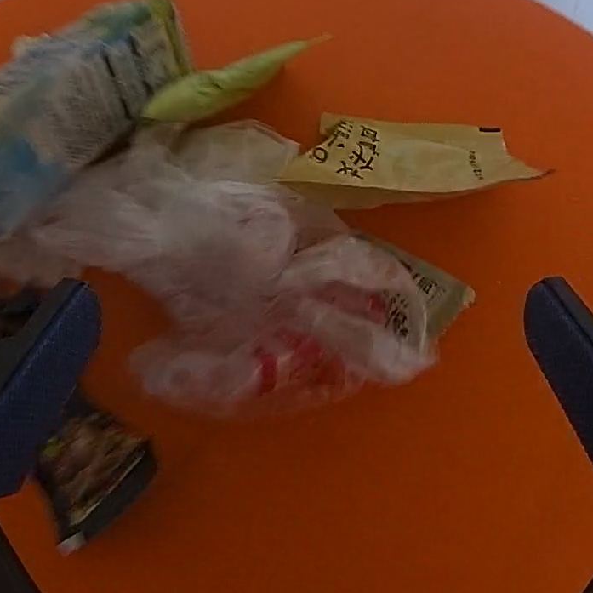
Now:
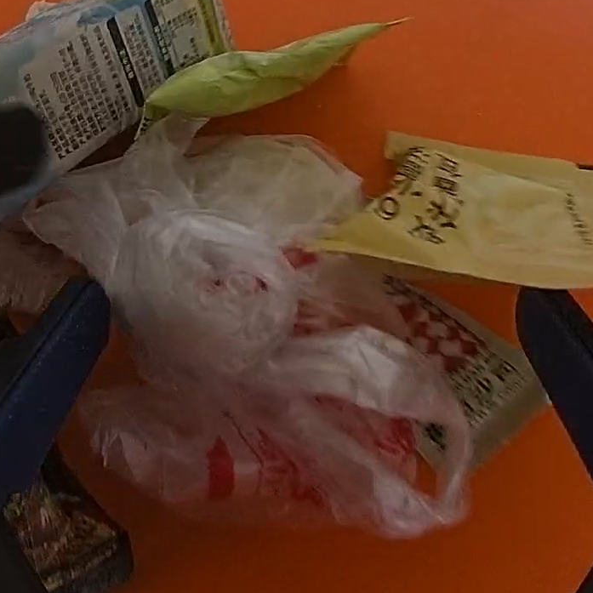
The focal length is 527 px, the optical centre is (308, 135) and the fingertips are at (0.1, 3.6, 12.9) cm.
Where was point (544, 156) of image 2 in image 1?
[455, 124]
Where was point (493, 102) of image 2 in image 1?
[413, 88]
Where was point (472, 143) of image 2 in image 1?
[394, 119]
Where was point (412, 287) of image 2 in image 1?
[355, 222]
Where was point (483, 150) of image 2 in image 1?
[403, 123]
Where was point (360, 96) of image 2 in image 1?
[300, 90]
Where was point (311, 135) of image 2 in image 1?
[258, 120]
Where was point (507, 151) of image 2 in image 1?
[423, 122]
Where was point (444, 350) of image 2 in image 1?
[393, 256]
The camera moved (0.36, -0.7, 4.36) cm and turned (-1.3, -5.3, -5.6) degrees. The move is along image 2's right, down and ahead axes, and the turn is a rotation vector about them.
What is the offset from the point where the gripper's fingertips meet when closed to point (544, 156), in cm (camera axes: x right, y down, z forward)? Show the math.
Match in image 1: (455, 124)
Lens distortion: too large to triangulate
Estimated depth ≈ 17.8 cm
Right of the camera ≈ 8.6 cm
Down from the camera ≈ 0.8 cm
Offset = (right, down, depth) − fingertips = (8.6, 0.8, 17.8) − (0.1, 3.6, 12.9) = (8.5, -2.8, 4.9) cm
Between the fingers? no
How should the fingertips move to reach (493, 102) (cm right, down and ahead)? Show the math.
Match in image 1: (413, 88)
Lens distortion: too large to triangulate
Estimated depth ≈ 19.5 cm
Right of the camera ≈ 7.2 cm
Down from the camera ≈ -1.3 cm
Offset = (right, down, depth) − fingertips = (7.2, -1.3, 19.5) − (0.1, 3.6, 12.9) = (7.1, -4.9, 6.6) cm
Between the fingers? no
